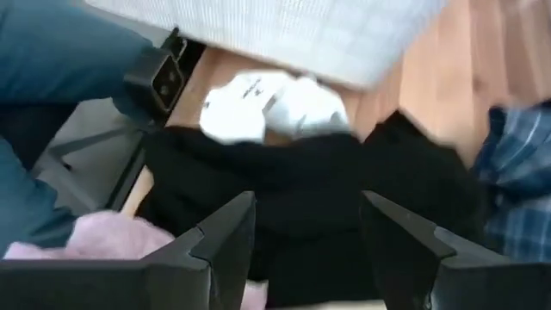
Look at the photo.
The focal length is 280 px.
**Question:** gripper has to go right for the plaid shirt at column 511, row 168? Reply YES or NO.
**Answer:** YES

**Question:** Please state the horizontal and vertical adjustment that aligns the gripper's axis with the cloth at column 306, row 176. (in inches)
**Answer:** 0.4 inches right / 1.1 inches down

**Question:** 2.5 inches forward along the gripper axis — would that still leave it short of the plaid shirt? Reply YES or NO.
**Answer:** YES

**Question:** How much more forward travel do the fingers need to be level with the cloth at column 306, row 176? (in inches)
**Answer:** 3.5 inches

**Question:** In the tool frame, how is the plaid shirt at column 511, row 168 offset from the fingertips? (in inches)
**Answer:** 7.6 inches right / 1.5 inches down / 5.0 inches forward

